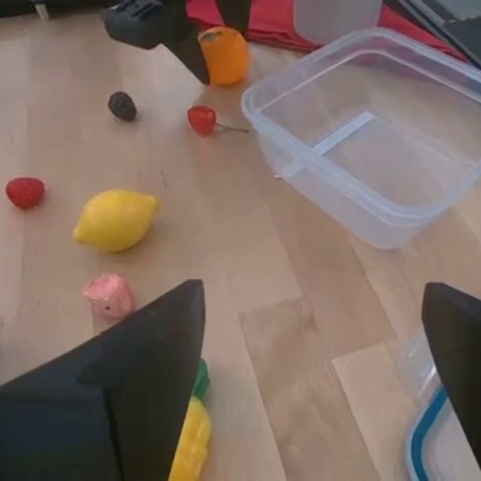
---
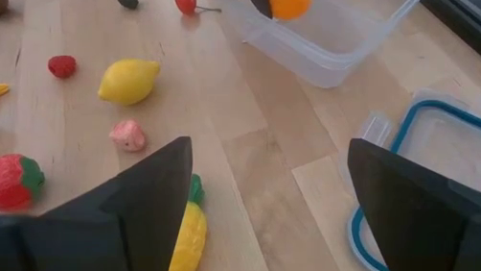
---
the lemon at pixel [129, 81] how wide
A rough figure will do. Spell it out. five centimetres
